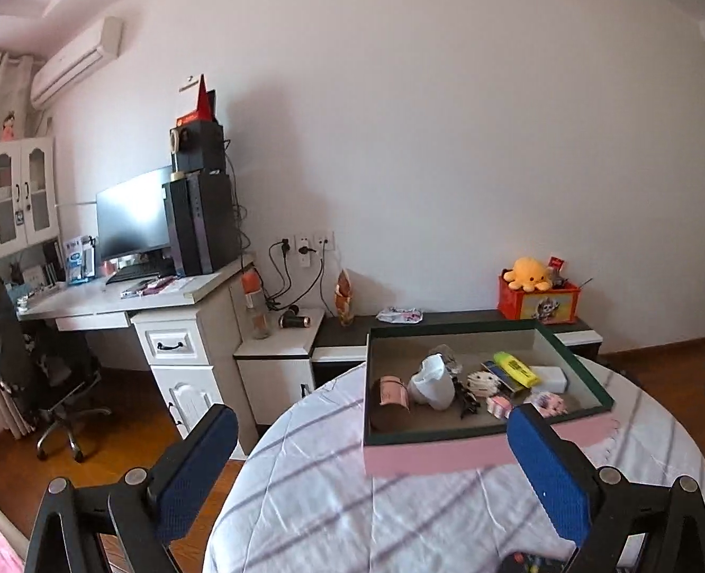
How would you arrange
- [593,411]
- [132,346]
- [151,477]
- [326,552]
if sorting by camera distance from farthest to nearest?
[132,346]
[593,411]
[326,552]
[151,477]

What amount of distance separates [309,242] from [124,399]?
148.7 cm

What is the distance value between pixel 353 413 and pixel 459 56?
1.458m

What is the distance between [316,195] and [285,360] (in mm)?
686

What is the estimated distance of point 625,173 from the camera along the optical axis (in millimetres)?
1161

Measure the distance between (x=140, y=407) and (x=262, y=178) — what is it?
141.0cm

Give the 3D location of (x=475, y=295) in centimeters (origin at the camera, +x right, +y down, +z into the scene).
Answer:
(55.9, 3.7, 141.9)

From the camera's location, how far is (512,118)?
1.175 metres

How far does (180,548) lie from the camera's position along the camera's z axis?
2.354 feet

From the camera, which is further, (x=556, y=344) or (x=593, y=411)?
(x=556, y=344)

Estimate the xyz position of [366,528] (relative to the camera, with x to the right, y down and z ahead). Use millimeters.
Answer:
(9, 210, 228)

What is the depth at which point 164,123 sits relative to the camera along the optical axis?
4.215 ft

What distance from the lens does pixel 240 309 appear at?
48.08 inches

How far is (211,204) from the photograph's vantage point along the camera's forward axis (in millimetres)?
1122

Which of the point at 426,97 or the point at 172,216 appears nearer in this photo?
the point at 172,216

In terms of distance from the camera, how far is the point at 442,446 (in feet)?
0.892

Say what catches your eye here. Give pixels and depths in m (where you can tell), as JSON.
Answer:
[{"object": "round table", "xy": [325, 493], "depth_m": 0.269}, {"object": "white cup", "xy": [433, 387], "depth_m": 0.357}, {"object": "pink-walled box", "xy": [431, 459], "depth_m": 0.277}, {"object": "office chair", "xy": [2, 334]}, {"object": "yellow highlighter", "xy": [518, 369], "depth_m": 0.390}]

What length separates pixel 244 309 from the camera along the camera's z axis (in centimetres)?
123.0
